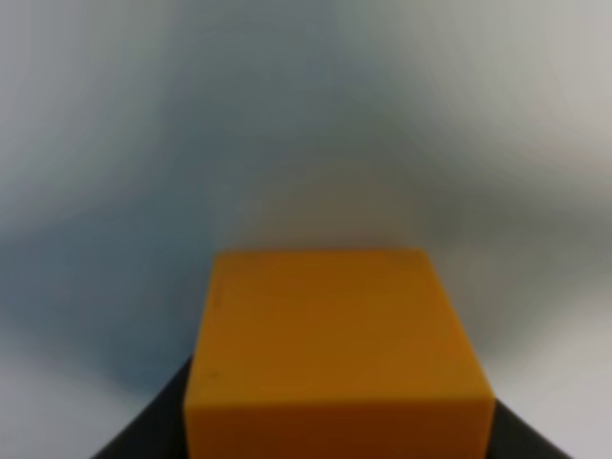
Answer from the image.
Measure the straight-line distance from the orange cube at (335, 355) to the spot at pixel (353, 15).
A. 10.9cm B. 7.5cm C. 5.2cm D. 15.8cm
C

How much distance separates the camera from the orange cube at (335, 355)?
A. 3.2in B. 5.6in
A

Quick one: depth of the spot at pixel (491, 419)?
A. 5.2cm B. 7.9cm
B

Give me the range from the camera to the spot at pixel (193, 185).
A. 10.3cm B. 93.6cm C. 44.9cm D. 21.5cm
A

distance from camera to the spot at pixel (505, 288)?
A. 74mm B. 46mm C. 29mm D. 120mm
D

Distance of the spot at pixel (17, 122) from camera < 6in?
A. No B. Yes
B

